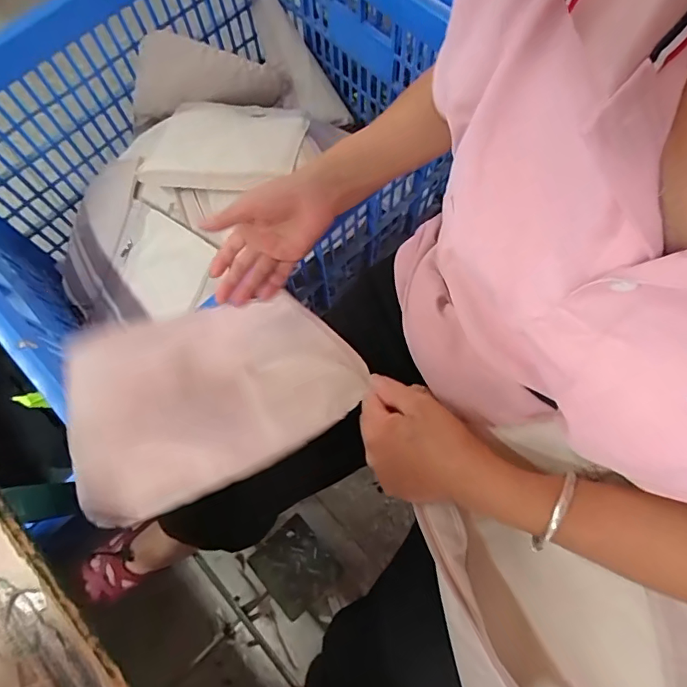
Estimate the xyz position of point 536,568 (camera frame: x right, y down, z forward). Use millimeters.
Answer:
(168, 195, 423)

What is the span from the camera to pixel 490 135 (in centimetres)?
25.8

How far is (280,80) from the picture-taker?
1.032 m

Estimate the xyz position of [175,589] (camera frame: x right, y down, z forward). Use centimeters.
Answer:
(-34.2, 50.0, 99.2)

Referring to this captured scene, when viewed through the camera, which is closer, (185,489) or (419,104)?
(185,489)

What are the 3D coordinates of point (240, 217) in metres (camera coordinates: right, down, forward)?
(-0.104, -0.127, 0.491)

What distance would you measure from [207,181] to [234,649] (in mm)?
888

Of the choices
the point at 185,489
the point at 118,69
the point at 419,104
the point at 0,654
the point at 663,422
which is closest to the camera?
the point at 663,422

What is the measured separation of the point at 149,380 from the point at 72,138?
2.331 feet

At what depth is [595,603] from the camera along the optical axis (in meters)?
0.411

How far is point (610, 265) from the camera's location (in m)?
0.229

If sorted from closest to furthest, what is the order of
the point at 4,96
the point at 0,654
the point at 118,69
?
the point at 0,654 → the point at 4,96 → the point at 118,69

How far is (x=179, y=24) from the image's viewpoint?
97.0cm

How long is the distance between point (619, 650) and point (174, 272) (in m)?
0.807

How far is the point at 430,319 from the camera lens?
44.5 centimetres

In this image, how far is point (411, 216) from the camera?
101.6 cm

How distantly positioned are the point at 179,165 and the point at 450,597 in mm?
794

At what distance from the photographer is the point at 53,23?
79.9 cm

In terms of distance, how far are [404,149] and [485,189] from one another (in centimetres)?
22.7

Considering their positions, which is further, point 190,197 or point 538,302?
point 190,197

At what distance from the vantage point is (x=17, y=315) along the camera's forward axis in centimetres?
70.1

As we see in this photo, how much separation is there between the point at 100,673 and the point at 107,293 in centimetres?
75.0
